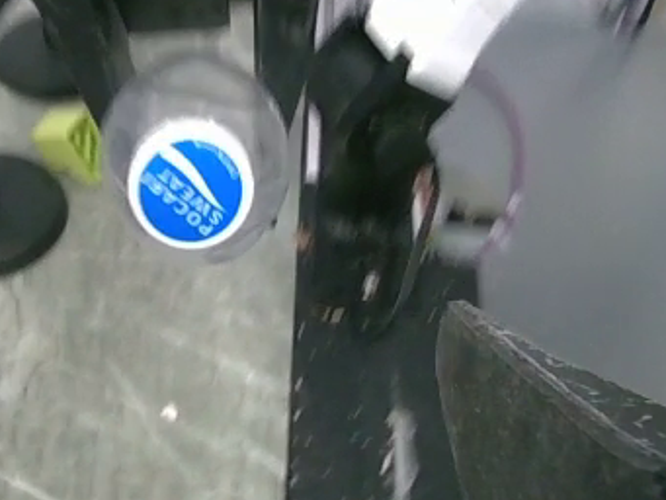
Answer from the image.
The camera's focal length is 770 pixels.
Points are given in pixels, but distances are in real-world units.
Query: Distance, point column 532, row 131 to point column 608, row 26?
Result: approximately 182 mm
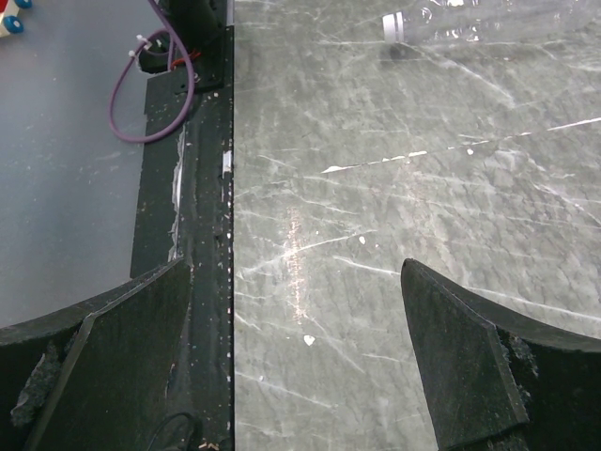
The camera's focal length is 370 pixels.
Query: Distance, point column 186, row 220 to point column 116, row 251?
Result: approximately 88 mm
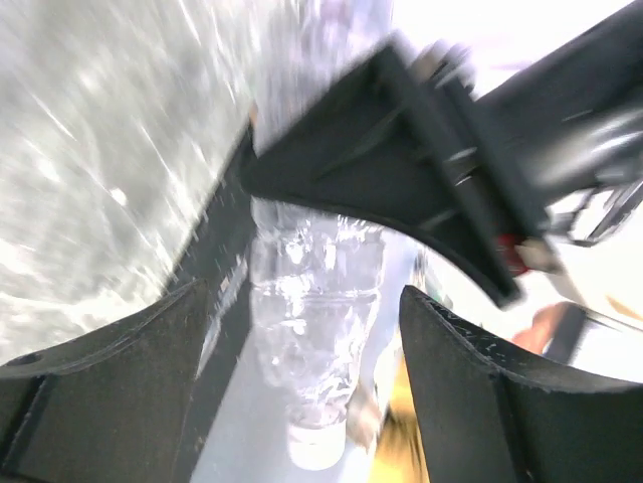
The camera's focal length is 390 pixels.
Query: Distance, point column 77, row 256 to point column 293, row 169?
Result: approximately 203 mm
